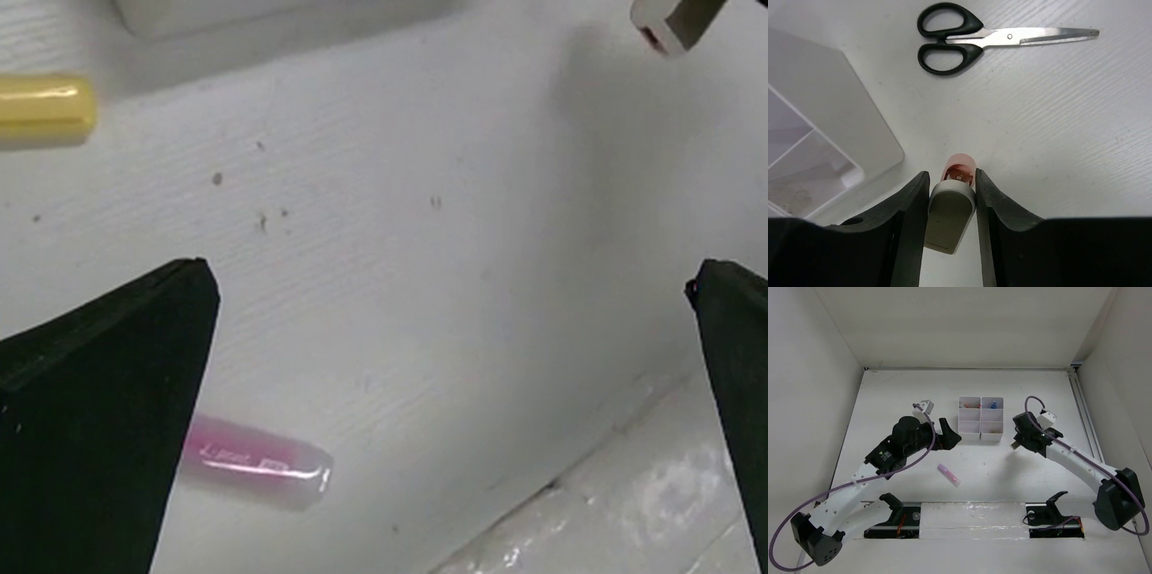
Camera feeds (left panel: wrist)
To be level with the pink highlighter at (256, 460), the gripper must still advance 1.6 inches.
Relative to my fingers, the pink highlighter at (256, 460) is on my left.
